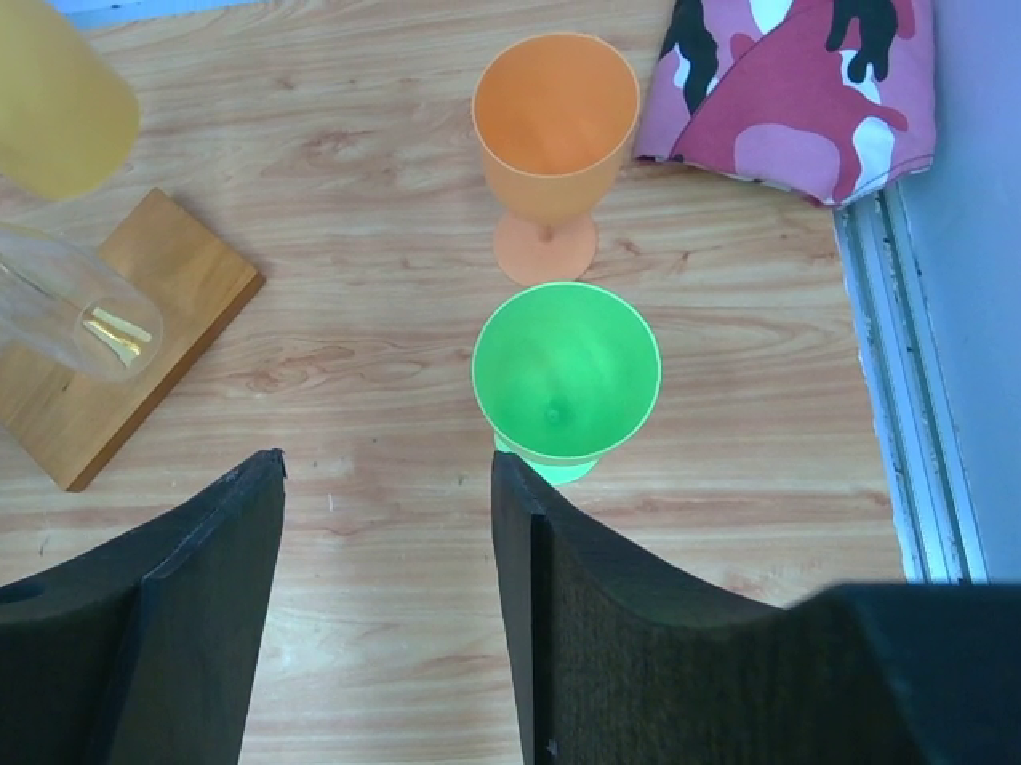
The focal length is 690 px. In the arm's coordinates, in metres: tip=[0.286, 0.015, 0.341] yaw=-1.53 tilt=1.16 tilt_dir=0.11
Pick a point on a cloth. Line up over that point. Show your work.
Cloth: pixel (789, 104)
Where the gripper would land: (477, 546)
Error right in the picture ≈ 0.211 m
Error up in the picture ≈ 0.272 m
Picture right, in the arm's axes = (cos(yaw), sin(yaw)) = (cos(-1.53), sin(-1.53)) = (0.041, -0.999)
Picture up, in the arm's axes = (-sin(yaw), cos(yaw)) = (0.999, 0.041)
Move = error right × picture right + error up × picture up = 0.211 × (0.041, -0.999) + 0.272 × (0.999, 0.041) = (0.280, -0.200) m
New position = tip + move = (0.286, 0.015) + (0.280, -0.200) = (0.566, -0.185) m
Distance to move = √(0.280² + (-0.200)²) = 0.344 m
Lined up before the move (within 0.02 m)? 0.344 ≥ 0.02, so no
